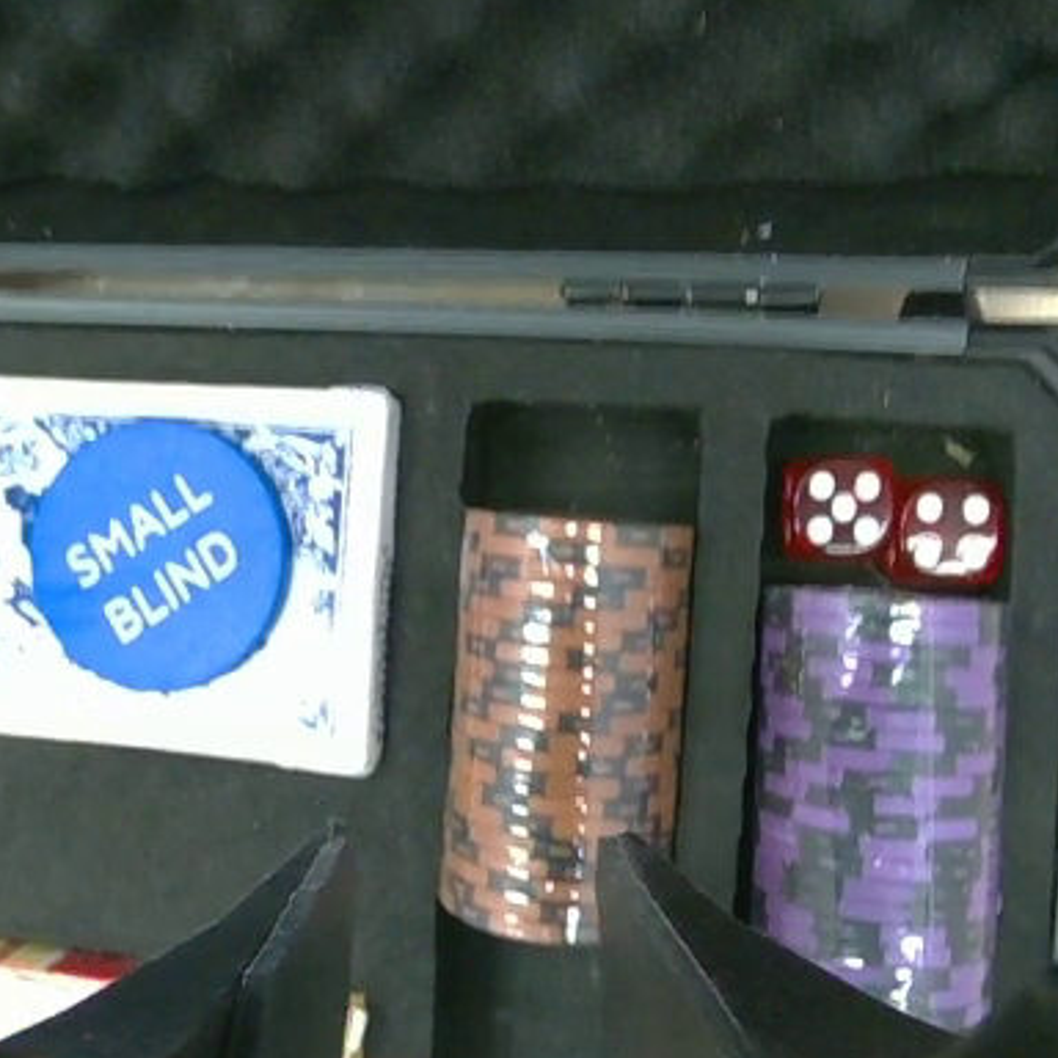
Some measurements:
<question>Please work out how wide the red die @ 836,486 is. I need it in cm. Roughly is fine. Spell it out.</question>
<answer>two centimetres</answer>
